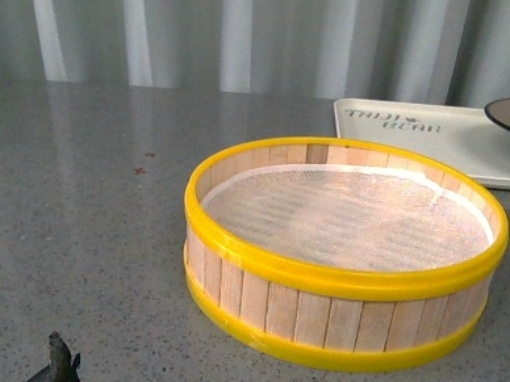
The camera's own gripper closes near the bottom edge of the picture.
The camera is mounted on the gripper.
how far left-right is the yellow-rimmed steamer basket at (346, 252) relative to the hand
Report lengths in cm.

6.2 centimetres right

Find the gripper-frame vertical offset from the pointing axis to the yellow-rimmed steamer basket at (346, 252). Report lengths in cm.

10.4 centimetres down

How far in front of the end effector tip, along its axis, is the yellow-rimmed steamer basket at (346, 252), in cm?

24.3 centimetres

